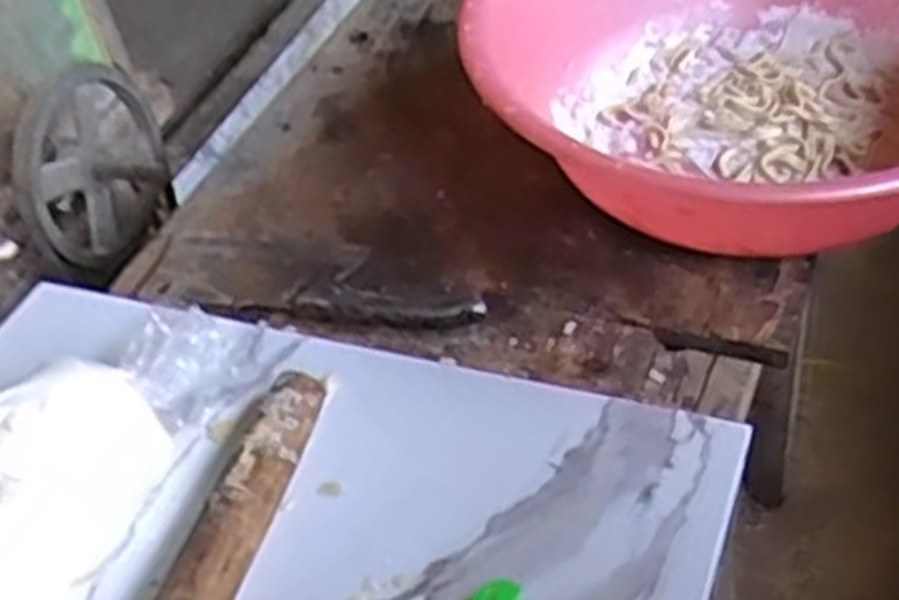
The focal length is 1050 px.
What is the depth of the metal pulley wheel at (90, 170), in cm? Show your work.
Edge pixels: (88, 60), (88, 280)
Real span ≈ 22.0 cm
Apparent span = 280 − 60 = 220 px
Distance from the camera = focal length × real span ÷ apparent span = 1050 × 22.0 ÷ 220 = 105.0 cm
